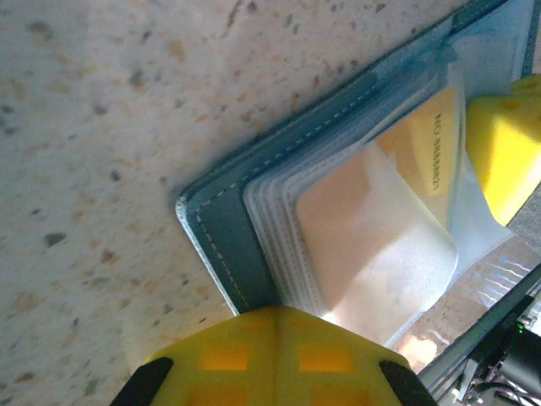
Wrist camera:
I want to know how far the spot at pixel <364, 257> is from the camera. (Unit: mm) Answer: Its depth is about 87 mm.
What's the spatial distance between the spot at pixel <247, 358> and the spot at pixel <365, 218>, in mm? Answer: approx 42 mm
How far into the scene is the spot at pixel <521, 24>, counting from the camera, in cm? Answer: The camera is 12.1 cm from the spot at pixel <521, 24>.
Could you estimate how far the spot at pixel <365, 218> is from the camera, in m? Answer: Estimated at 0.081 m.
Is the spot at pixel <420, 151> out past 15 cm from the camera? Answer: nope
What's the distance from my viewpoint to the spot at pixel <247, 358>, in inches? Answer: Estimated at 2.6 in.
